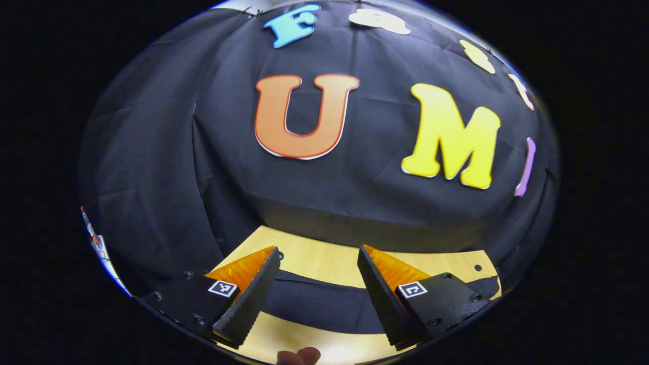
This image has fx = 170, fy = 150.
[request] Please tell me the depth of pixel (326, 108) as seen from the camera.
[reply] About 400 millimeters
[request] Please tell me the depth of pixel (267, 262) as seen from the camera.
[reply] About 111 millimeters
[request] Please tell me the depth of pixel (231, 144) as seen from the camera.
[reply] About 477 millimeters
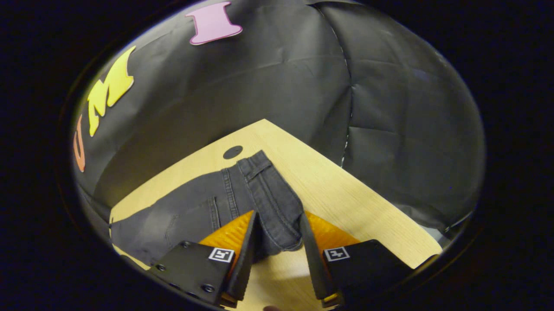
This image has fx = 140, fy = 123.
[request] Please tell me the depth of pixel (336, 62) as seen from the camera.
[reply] About 372 millimeters
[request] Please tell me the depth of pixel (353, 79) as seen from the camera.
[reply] About 410 millimeters
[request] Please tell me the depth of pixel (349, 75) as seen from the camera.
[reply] About 408 millimeters
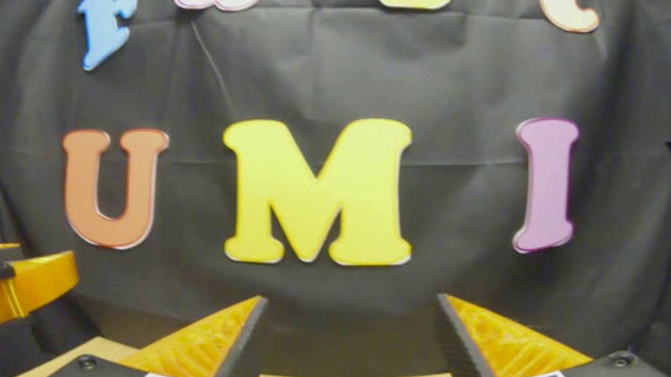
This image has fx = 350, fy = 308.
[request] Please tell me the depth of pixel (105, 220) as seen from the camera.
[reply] About 739 millimeters
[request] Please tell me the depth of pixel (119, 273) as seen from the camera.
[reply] About 745 millimeters
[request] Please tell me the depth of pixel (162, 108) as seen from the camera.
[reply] About 767 millimeters
